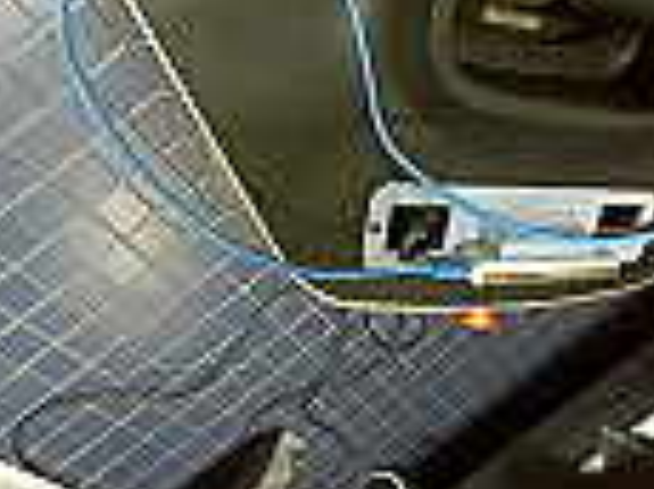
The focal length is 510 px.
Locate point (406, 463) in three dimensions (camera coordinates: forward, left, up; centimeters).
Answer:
(99.6, -15.9, -43.5)

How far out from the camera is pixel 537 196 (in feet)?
1.008

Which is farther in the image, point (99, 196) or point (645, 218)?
point (99, 196)

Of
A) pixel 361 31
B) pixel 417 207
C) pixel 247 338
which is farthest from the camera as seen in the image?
pixel 247 338

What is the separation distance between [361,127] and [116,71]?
361 mm

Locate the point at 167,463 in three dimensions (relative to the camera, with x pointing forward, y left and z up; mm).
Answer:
(800, 248, -343)

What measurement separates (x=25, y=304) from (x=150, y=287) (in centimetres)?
13.7

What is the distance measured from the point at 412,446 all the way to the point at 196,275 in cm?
58.0

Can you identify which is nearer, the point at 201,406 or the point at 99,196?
the point at 99,196

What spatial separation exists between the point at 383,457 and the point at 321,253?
0.802m

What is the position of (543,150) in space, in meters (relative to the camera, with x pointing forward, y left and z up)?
(0.297, -0.128, 0.056)

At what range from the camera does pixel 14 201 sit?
1.792ft

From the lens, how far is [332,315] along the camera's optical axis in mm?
753

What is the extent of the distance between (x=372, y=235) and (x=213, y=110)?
0.107 m

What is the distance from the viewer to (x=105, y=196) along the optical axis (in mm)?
571

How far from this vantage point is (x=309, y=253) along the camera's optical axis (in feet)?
0.912

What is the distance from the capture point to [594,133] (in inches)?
11.89

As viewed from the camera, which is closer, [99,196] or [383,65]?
[383,65]

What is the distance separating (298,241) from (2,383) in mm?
566

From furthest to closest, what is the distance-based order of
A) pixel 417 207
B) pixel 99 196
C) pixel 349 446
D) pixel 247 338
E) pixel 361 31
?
pixel 349 446 → pixel 247 338 → pixel 99 196 → pixel 417 207 → pixel 361 31

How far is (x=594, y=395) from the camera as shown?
790 mm

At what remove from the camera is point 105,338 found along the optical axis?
65.7 cm

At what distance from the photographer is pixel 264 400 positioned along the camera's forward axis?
0.794m
